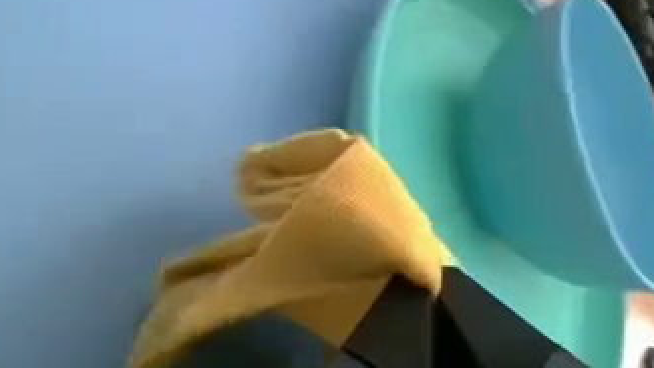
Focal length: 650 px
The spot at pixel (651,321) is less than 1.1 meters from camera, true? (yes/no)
Yes

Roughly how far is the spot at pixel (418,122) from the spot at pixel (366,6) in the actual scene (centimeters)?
6.2 centimeters

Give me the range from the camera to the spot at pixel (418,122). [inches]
12.4 inches

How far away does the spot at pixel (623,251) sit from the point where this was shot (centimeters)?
24.9 centimeters

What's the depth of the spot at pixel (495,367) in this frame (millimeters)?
70 millimeters

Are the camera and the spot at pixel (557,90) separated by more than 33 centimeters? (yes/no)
No

